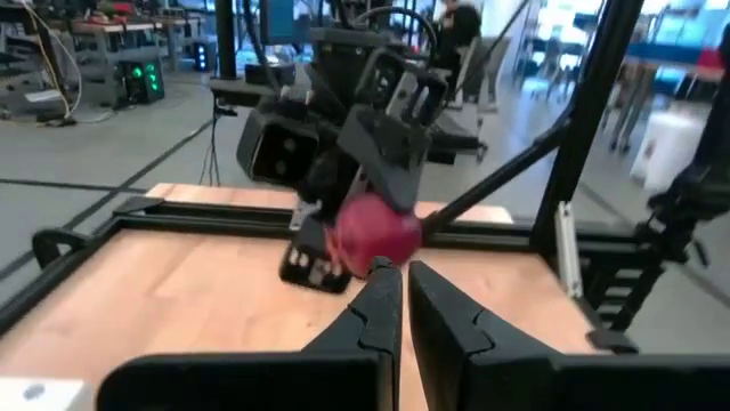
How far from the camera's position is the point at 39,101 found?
358.1 centimetres

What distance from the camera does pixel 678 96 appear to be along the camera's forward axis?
3.515 metres

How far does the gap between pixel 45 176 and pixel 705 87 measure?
552.8cm

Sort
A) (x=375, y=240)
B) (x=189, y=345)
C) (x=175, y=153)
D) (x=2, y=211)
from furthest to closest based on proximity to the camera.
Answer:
(x=175, y=153) → (x=2, y=211) → (x=189, y=345) → (x=375, y=240)

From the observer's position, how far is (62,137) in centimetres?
322.4

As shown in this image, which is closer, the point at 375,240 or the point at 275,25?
the point at 375,240

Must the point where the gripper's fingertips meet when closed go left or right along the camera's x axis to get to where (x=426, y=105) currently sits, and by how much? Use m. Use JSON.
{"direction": "right", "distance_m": 0.029}

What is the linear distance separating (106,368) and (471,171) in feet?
9.724

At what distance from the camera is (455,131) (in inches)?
37.56

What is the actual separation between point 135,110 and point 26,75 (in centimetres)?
98.2

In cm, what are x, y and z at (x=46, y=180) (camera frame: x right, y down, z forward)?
(-221.6, -19.5, 251.5)

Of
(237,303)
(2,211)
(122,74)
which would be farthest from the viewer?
(122,74)

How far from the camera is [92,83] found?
13.223ft

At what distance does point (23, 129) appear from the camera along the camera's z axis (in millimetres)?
3305

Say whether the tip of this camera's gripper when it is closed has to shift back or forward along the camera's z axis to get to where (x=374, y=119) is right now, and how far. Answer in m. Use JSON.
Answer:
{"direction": "forward", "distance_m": 0.119}

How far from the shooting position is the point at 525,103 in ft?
15.101

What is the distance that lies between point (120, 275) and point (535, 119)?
14.566 ft

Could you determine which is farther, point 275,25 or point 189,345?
point 275,25

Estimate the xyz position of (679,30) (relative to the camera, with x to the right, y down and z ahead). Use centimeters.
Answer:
(299.0, -171.8, 351.1)

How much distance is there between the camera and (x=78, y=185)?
8.232ft

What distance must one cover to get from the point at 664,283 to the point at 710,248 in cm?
76.6

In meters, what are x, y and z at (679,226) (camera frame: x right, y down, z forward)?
(0.546, 0.030, 0.640)

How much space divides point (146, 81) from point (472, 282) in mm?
4949

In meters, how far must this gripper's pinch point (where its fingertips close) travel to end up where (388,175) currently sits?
0.104

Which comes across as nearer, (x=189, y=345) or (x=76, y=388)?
(x=76, y=388)

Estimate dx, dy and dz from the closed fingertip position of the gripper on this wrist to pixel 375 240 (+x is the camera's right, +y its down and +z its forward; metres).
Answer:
(-0.006, -0.004, 0.074)

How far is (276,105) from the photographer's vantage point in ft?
0.827
